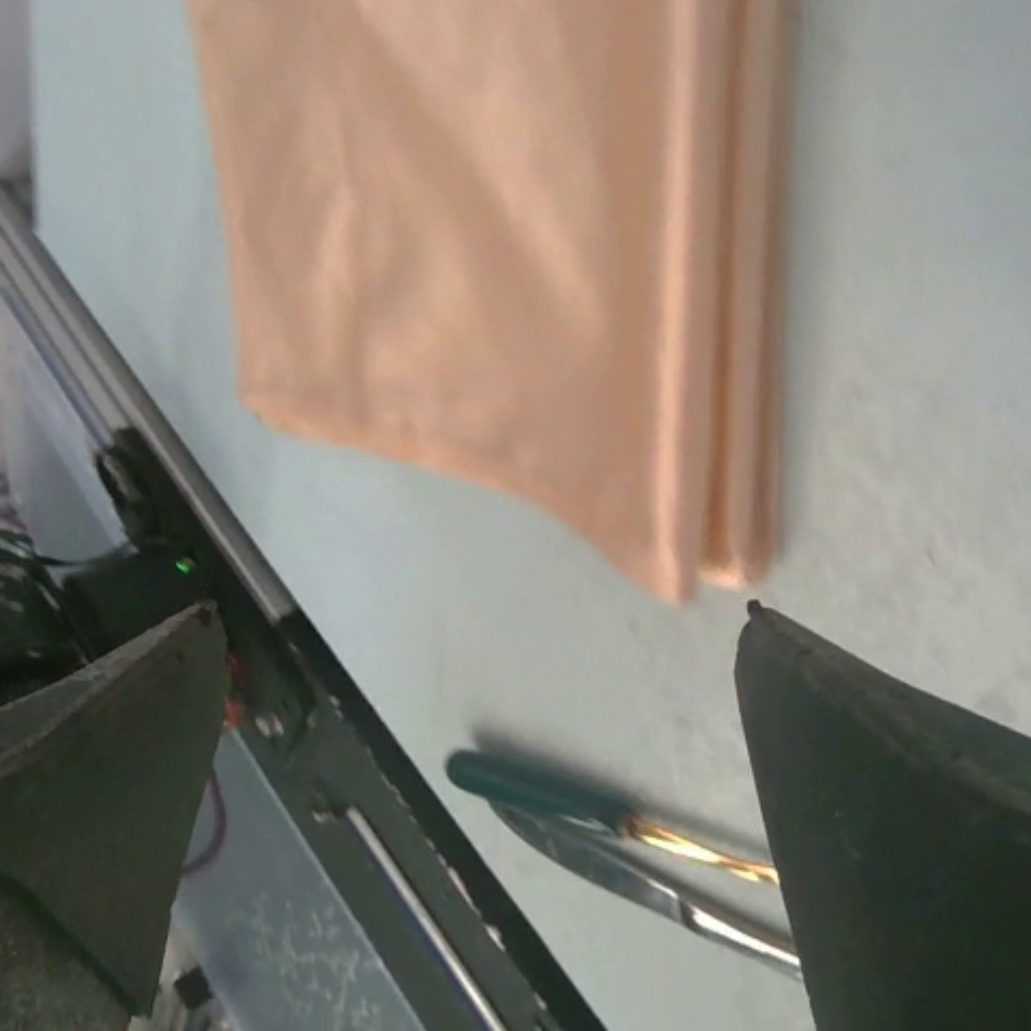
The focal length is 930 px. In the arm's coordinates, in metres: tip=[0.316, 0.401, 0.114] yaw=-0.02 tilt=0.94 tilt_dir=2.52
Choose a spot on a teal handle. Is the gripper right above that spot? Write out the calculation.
Teal handle: at (540, 793)
Where the gripper would land: (807, 471)
Gap right in the image ≈ -0.077 m
Gap up in the image ≈ -0.140 m
Image right, in the arm's axes = (cos(yaw), sin(yaw)) = (cos(-0.02), sin(-0.02)) = (1.000, -0.020)
Image up, in the arm's axes = (-sin(yaw), cos(yaw)) = (0.020, 1.000)
Move = gap right * image right + gap up * image up = -0.077 * (1.000, -0.020) + (-0.140) * (0.020, 1.000) = (-0.080, -0.138) m
Goal = tip + move = (0.316, 0.401) + (-0.080, -0.138) = (0.236, 0.263) m
Length of the move = sqrt((-0.080)^2 + (-0.138)^2) = 0.160 m
Lined up (within 0.02 m)? 0.160 >= 0.02, so no
